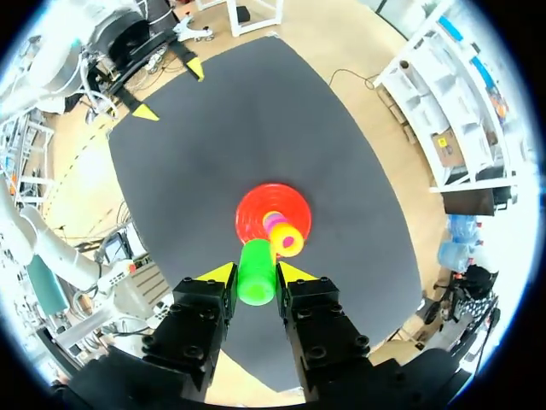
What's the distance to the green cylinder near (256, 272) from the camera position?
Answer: 0.12 meters
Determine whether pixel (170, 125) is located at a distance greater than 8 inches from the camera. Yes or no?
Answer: yes
